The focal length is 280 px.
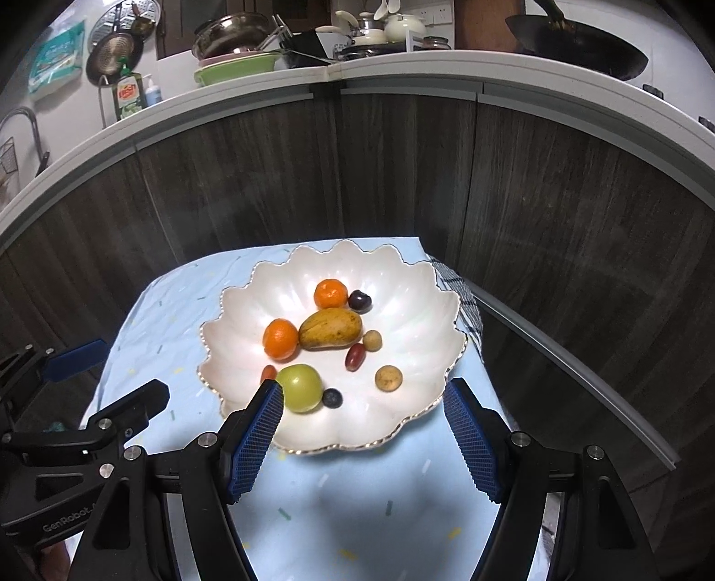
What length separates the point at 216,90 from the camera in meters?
0.39

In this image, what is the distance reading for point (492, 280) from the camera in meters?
0.43

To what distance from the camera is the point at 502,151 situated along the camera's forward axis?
31.3 cm

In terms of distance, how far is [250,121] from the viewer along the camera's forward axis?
0.48 metres

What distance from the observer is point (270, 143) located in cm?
53.5

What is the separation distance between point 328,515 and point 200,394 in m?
0.21

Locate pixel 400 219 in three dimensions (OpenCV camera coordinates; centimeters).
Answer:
(8.8, -14.6, 56.7)

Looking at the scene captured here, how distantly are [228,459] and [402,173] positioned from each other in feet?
1.73

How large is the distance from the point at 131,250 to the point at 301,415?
1.675ft

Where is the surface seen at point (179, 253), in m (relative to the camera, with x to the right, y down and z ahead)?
(-0.394, -0.086, 0.532)

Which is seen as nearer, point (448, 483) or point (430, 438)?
point (448, 483)

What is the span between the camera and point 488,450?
0.07 m

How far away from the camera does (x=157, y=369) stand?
31.2cm

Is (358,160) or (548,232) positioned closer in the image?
(548,232)

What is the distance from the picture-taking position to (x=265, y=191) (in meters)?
0.59

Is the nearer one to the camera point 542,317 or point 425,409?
point 425,409

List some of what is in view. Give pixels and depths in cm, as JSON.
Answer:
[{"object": "long yellow-brown mango", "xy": [330, 329], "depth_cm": 30.7}, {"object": "small blueberry", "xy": [333, 398], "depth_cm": 26.4}, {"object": "dark wood cabinet", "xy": [542, 198], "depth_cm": 29.6}, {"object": "dark plum", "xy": [360, 300], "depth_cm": 35.6}, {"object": "smooth green apple", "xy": [300, 387], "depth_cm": 24.4}, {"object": "big white bowl", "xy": [249, 295], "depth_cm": 35.1}]

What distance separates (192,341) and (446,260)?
45.1 centimetres
